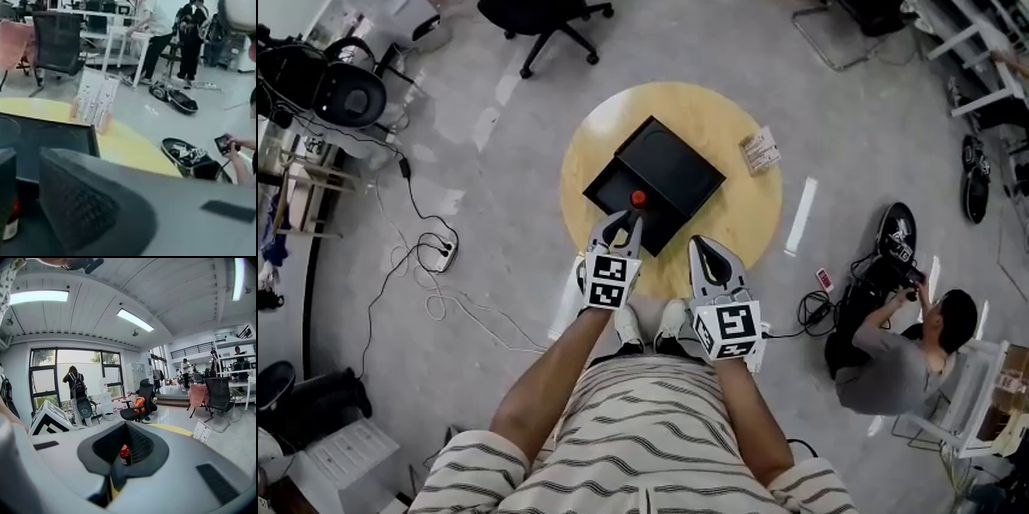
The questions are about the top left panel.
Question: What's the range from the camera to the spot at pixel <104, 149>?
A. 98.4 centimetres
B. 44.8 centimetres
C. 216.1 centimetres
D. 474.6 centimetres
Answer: B.

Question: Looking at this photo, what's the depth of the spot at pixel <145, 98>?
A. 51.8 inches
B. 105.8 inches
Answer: B.

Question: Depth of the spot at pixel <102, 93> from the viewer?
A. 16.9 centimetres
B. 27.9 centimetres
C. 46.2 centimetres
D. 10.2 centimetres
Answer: C.

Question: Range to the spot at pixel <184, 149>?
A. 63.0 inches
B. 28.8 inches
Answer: A.

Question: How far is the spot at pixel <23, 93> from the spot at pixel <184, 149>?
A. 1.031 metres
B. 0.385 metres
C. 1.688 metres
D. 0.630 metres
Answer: C.

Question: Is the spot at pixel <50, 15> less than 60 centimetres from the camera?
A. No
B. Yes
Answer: A.

